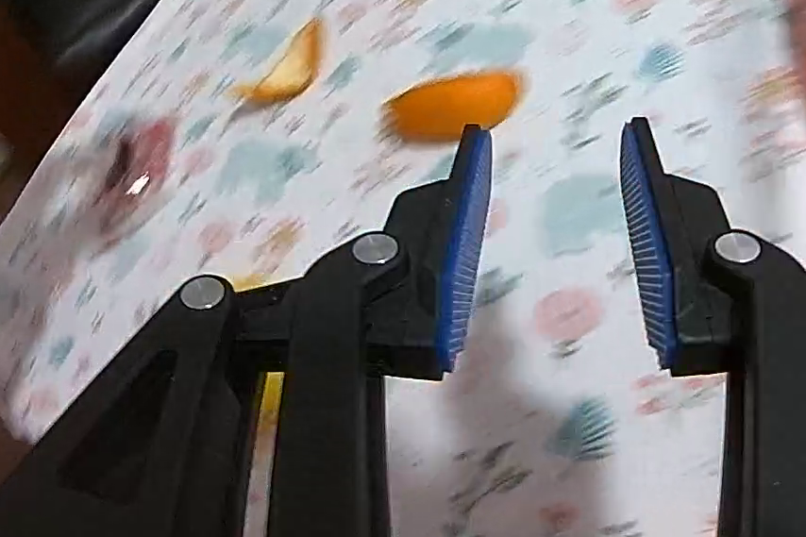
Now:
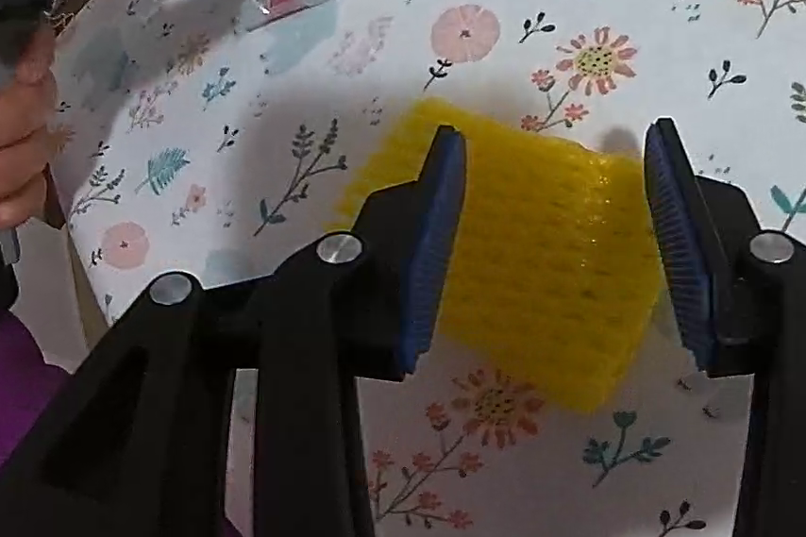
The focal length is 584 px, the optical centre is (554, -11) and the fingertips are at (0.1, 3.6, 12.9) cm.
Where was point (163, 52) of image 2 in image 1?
[45, 282]
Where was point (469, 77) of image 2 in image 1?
[219, 260]
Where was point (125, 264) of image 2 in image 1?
[46, 414]
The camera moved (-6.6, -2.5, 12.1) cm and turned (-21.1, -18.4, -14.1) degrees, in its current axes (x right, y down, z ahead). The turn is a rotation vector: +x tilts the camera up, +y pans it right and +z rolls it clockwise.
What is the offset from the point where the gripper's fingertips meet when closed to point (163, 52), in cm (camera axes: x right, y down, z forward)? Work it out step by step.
Same point in image 1: (45, 282)
Lens distortion: too large to triangulate
Depth: about 21.7 cm
Right of the camera: about -17.5 cm
Down from the camera: about 2.8 cm
Offset = (right, down, depth) - fingertips = (-17.5, 2.8, 21.7) - (0.1, 3.6, 12.9) = (-17.6, -0.8, 8.8) cm
Between the fingers? no
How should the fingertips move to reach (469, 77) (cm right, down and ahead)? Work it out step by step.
Same point in image 1: (219, 260)
Lens distortion: too large to triangulate
Depth: about 16.7 cm
Right of the camera = (x - centre x) * depth / focal length = (469 - 554) * 16.7 / 584 = -2.4 cm
Down from the camera = (y - centre y) * depth / focal length = (77 - (-11)) * 16.7 / 584 = 2.5 cm
Offset = (right, down, depth) - fingertips = (-2.4, 2.5, 16.7) - (0.1, 3.6, 12.9) = (-2.5, -1.1, 3.8) cm
Between the fingers? no
